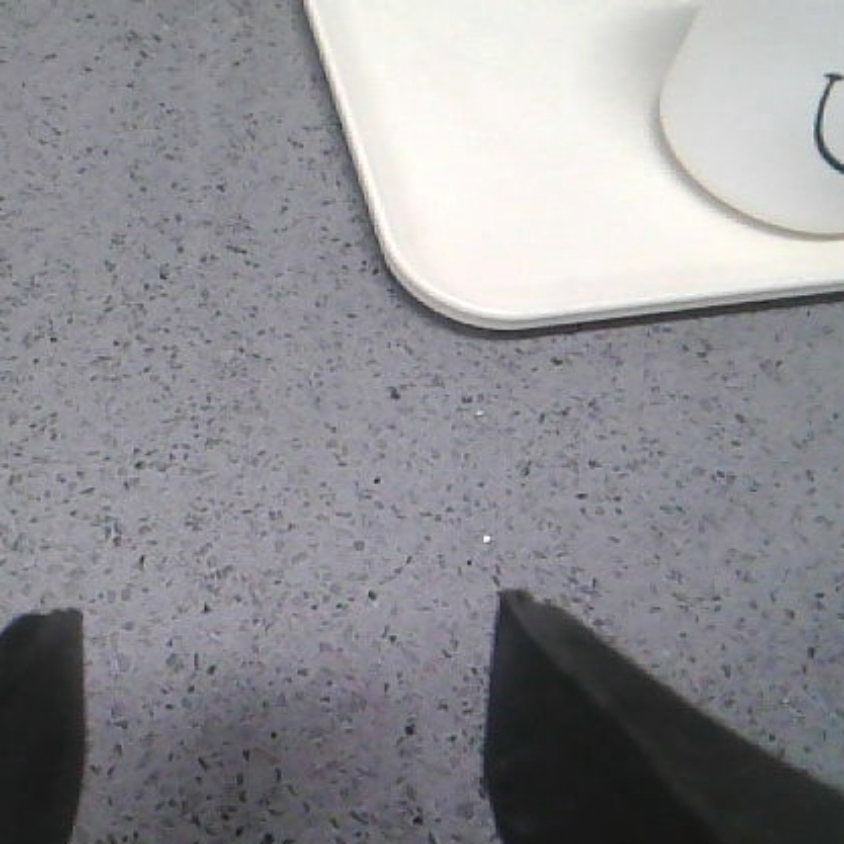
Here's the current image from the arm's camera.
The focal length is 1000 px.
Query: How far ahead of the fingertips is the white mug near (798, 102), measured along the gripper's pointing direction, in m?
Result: 0.202
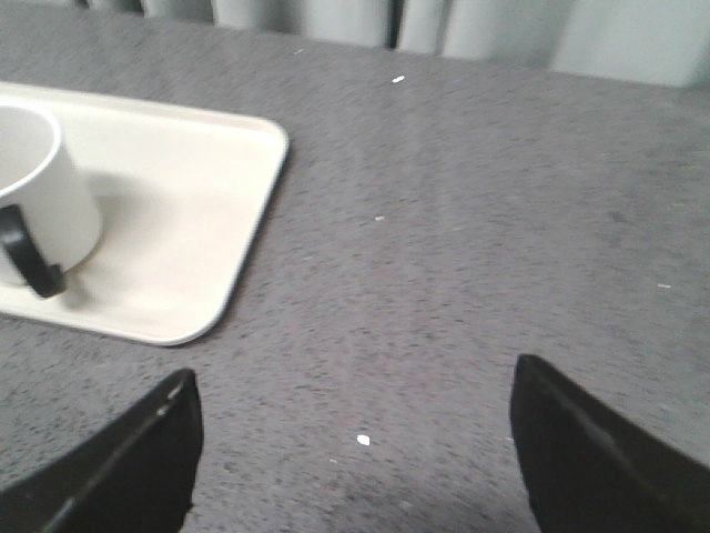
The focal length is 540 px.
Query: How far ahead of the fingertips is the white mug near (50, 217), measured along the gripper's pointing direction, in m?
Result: 0.230
